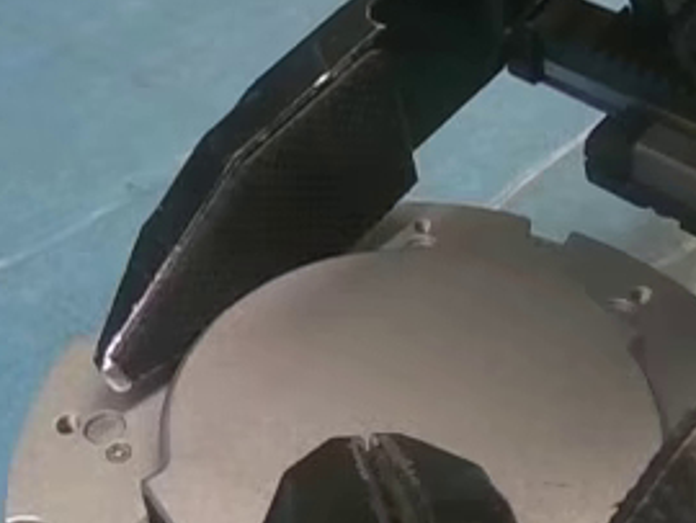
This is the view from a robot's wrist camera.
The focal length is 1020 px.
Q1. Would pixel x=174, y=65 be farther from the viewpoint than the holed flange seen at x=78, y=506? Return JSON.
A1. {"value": true}

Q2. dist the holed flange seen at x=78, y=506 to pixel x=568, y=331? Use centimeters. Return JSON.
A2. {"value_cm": 6.1}

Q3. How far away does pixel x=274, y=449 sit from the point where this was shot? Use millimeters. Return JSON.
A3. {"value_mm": 109}

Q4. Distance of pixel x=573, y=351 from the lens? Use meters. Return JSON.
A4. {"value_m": 0.119}

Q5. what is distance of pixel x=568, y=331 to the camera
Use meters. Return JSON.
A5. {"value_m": 0.122}

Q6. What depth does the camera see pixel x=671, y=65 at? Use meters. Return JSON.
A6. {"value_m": 0.134}

